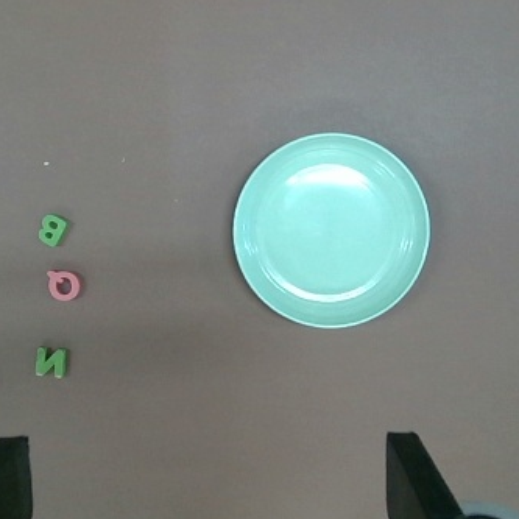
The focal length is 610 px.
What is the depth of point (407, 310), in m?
0.637
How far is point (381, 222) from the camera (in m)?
0.628
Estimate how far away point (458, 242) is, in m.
0.630
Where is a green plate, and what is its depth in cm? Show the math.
Pixel: (331, 231)
Opposite edges: (233, 230), (429, 230)
Span in pixels = 429 − 233 = 196 px
True span ≈ 19.8 cm
Distance from the camera = focal length × true span / span in pixels = 610 × 19.8 / 196 = 61.6 cm
